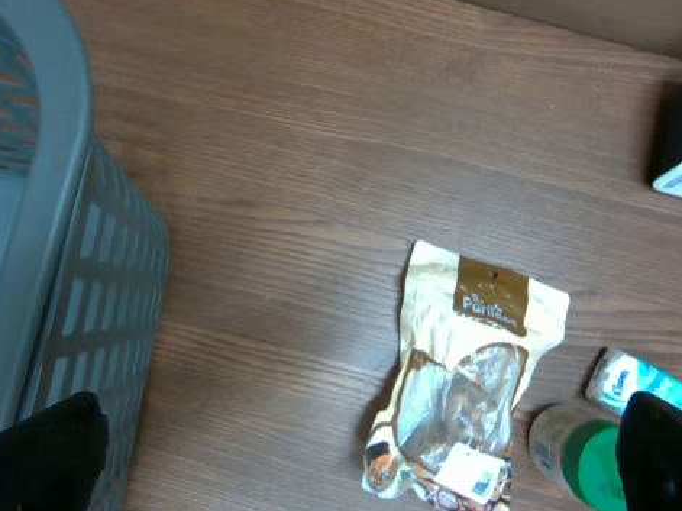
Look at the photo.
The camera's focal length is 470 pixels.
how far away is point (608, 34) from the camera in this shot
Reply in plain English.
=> Point (608, 34) is at a depth of 47.2 centimetres.
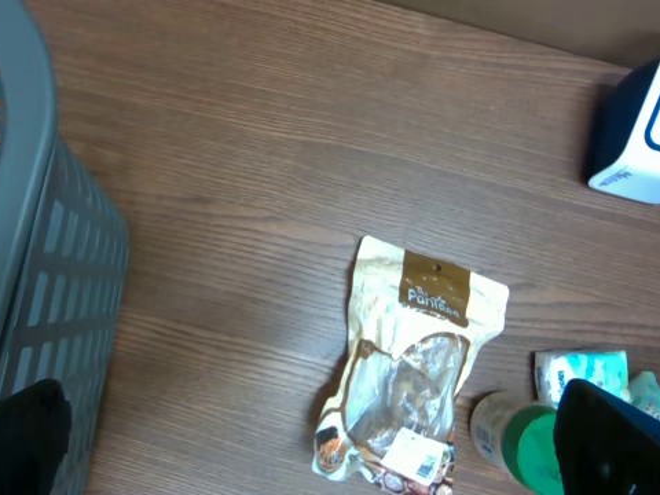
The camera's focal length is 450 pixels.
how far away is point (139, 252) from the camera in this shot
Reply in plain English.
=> Point (139, 252) is at a depth of 41.6 centimetres.
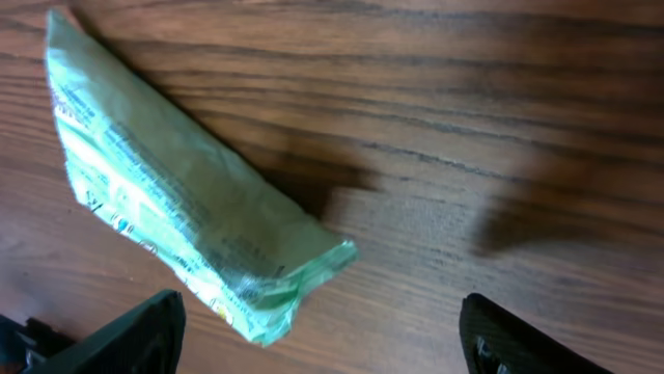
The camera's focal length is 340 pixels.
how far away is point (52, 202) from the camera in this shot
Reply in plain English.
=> Point (52, 202) is at a depth of 20.7 centimetres.
